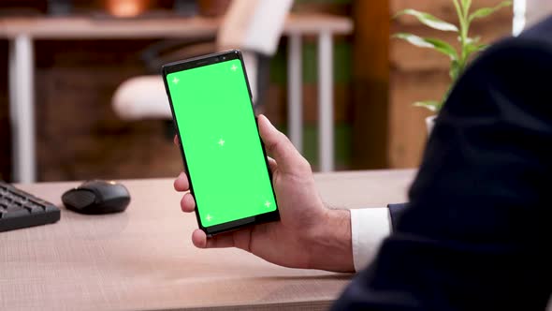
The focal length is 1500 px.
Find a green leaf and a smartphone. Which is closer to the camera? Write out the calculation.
Green leaf: pixel (428, 20), depth ≈ 227.8 cm
Smartphone: pixel (221, 142), depth ≈ 151.7 cm
Comparison: 151.7 < 227.8
Answer: smartphone
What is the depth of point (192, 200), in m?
1.521
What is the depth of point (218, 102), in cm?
151.3
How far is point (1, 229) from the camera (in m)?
1.674
